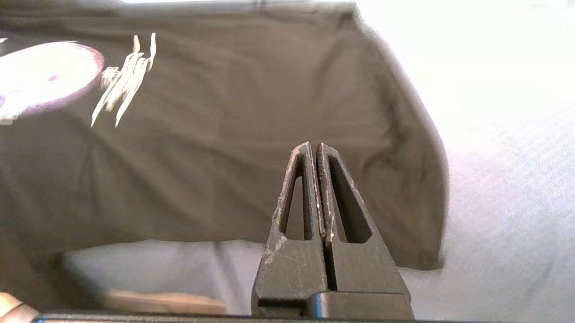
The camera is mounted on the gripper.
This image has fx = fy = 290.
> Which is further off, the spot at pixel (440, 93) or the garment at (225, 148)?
The spot at pixel (440, 93)
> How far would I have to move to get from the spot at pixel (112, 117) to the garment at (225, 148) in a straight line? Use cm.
14.1 centimeters
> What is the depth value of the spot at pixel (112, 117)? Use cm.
32.9 centimeters
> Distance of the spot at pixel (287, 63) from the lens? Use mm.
395 millimeters
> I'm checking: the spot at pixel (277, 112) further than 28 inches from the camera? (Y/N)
N
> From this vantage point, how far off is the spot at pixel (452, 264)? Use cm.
26.0 centimeters
